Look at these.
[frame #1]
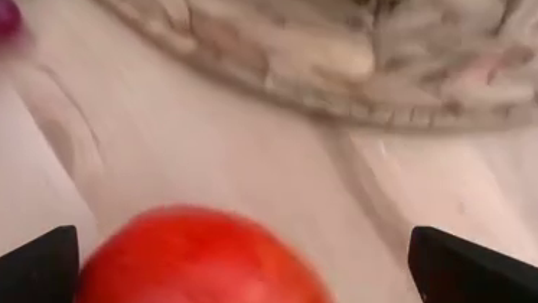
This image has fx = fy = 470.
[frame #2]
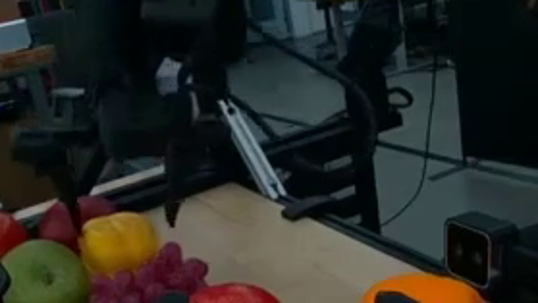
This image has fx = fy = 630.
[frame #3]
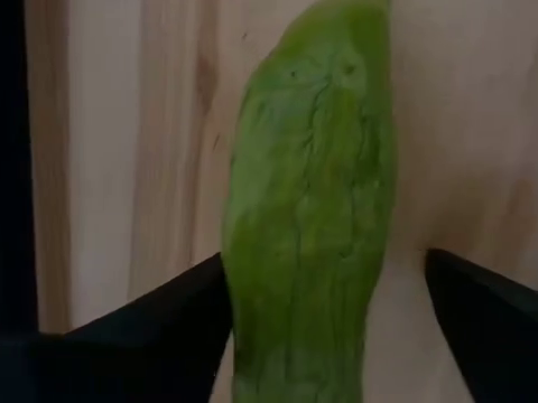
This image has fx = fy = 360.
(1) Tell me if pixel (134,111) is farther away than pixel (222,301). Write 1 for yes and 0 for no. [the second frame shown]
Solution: 1
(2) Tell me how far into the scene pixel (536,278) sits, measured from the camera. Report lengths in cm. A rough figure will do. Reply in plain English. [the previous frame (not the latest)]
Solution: I'd say 44cm.
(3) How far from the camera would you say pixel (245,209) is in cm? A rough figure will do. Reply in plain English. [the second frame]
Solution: Pixel (245,209) sits about 73cm away.
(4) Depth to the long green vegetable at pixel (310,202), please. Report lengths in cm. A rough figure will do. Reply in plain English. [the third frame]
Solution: The camera is 8cm from the long green vegetable at pixel (310,202).
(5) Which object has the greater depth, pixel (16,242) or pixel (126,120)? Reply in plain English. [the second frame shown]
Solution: Farther: pixel (16,242)
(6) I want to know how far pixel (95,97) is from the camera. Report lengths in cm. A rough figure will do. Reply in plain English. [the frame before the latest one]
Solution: About 49cm.
